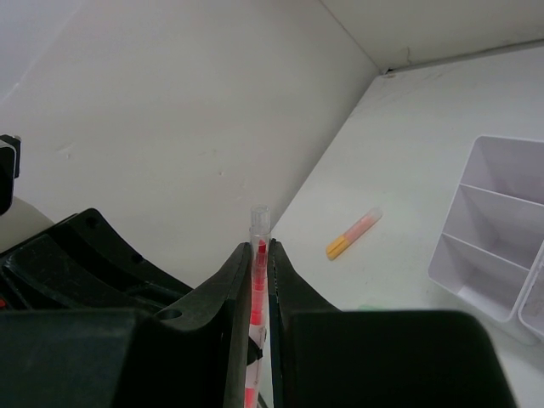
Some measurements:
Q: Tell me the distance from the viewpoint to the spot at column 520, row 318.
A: 27.9 cm from the camera.
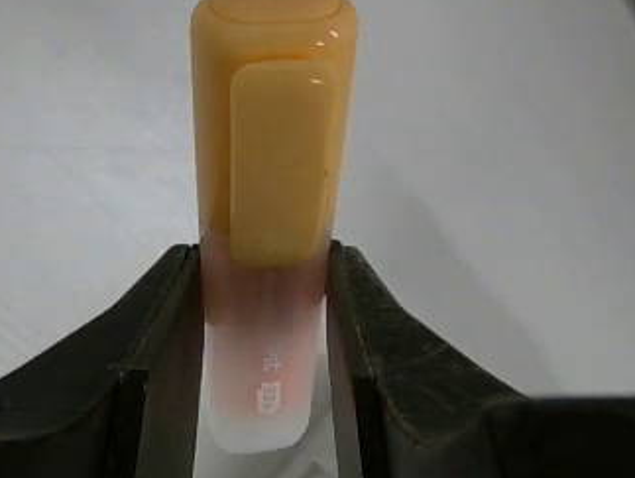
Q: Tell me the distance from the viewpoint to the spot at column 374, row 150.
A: 37.5 cm from the camera.
